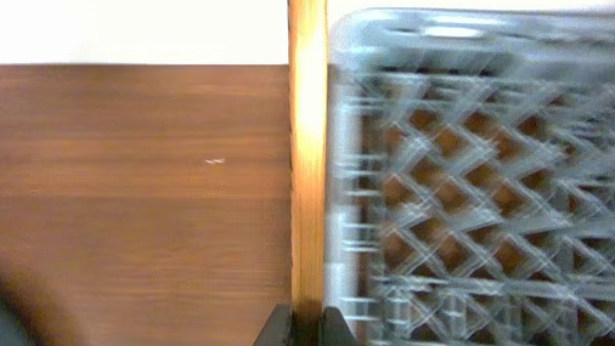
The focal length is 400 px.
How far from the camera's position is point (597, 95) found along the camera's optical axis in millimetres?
401

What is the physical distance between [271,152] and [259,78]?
85mm

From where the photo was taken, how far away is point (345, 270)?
35.4 cm

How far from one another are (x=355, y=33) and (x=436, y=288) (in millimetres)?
239

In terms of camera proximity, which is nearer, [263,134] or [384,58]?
[384,58]

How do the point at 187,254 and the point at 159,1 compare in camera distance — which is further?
the point at 187,254

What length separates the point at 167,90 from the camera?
1.393 ft

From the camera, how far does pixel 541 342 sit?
347 mm

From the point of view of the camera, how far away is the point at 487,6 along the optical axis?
330 millimetres

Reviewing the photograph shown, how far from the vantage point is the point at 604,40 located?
0.350 meters

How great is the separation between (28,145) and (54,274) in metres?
0.142

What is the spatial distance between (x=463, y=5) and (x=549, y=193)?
0.197 metres

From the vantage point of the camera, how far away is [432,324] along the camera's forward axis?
351 mm

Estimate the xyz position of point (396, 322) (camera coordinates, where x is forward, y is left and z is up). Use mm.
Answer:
(351, -80, -134)

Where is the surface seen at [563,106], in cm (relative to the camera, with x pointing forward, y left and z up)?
(40.1, -25.8, 6.7)

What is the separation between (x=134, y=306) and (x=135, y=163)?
14.3 cm

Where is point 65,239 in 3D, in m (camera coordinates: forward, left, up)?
(0.386, 0.243, -0.067)

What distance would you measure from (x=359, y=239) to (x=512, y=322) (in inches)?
6.04

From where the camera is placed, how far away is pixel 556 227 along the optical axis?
37.3cm

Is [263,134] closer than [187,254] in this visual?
No

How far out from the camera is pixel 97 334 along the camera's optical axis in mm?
364
